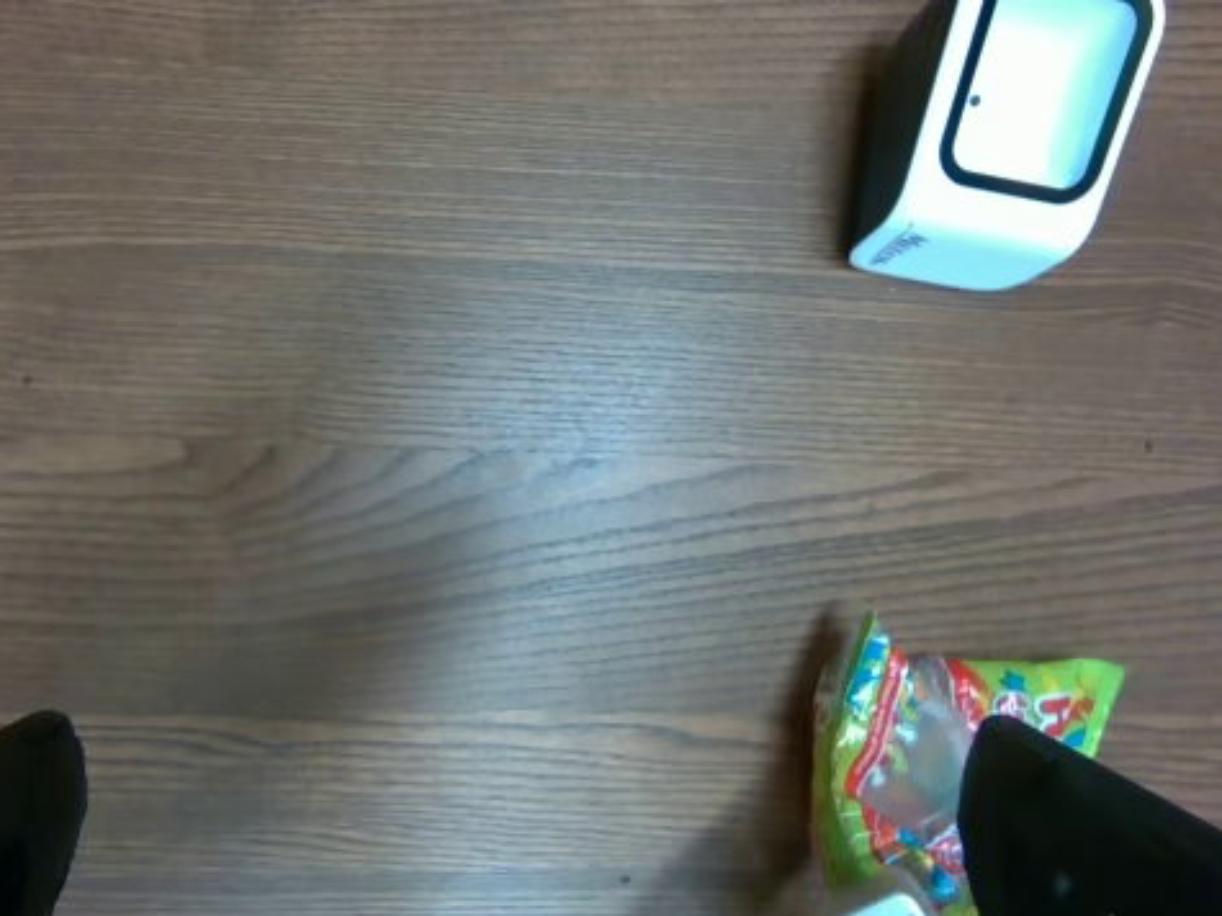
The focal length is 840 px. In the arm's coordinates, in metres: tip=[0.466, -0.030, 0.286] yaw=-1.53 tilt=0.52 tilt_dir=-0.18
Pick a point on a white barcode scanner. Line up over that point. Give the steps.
White barcode scanner: pixel (1012, 81)
Going straight down, the gripper lands at: (427, 569)
Offset right in the image ≈ 0.231 m
Offset up in the image ≈ 0.206 m
Image right, in the arm's axes = (cos(yaw), sin(yaw)) = (cos(-1.53), sin(-1.53)) = (0.041, -0.999)
Image up, in the arm's axes = (-sin(yaw), cos(yaw)) = (0.999, 0.041)
Move = offset right · image right + offset up · image up = 0.231 · (0.041, -0.999) + 0.206 · (0.999, 0.041) = (0.215, -0.222) m
Target = tip + move = (0.466, -0.030) + (0.215, -0.222) = (0.681, -0.252) m
Distance to move = √(0.215² + (-0.222)²) = 0.309 m
Lined up already (within 0.02 m)? 0.309 ≥ 0.02, so no
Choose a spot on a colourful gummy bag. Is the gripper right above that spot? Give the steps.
Colourful gummy bag: pixel (904, 708)
Going straight down, the gripper lands at: (427, 569)
Offset right in the image ≈ 0.221 m
Offset up in the image ≈ -0.063 m
Image right, in the arm's axes = (cos(yaw), sin(yaw)) = (cos(-1.53), sin(-1.53)) = (0.041, -0.999)
Image up, in the arm's axes = (-sin(yaw), cos(yaw)) = (0.999, 0.041)
Move = offset right · image right + offset up · image up = 0.221 · (0.041, -0.999) + (-0.063) · (0.999, 0.041) = (-0.054, -0.223) m
Target = tip + move = (0.466, -0.030) + (-0.054, -0.223) = (0.412, -0.253) m
Distance to move = √((-0.054)² + (-0.223)²) = 0.229 m
Lined up (within 0.02 m)? 0.229 ≥ 0.02, so no
